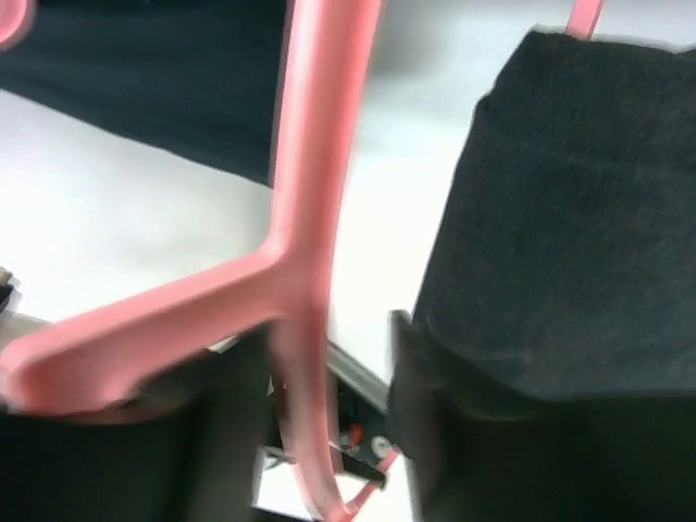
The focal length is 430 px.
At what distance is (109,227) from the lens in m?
0.590

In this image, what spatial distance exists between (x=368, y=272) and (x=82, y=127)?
39.8 cm

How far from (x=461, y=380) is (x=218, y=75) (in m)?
0.477

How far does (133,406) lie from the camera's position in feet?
0.236

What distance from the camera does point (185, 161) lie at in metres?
0.626

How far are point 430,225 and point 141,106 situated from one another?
1.092ft

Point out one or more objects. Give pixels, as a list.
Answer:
- trousers (566, 218)
- hanger bar (310, 141)

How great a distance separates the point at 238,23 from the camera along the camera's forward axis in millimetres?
454

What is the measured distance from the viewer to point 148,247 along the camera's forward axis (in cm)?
63.8

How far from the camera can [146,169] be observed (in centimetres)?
59.4

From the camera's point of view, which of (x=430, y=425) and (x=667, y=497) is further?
(x=430, y=425)

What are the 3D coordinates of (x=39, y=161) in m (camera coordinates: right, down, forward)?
(-0.371, -0.123, 0.508)

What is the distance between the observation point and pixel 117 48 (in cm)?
40.7

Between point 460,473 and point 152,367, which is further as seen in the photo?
point 152,367

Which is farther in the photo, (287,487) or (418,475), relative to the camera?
(287,487)

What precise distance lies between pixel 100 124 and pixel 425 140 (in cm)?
34.4

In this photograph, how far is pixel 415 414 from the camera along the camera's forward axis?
3.92 inches

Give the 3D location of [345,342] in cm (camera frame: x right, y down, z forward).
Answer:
(-0.7, 11.0, 60.9)
